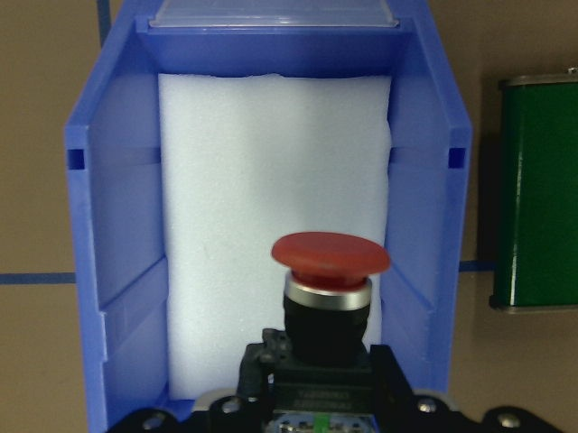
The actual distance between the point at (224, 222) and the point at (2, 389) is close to 266 millimetres.
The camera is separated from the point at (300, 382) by 132 millimetres.
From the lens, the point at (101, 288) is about 226 millimetres away.
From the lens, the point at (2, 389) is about 378 millimetres away.
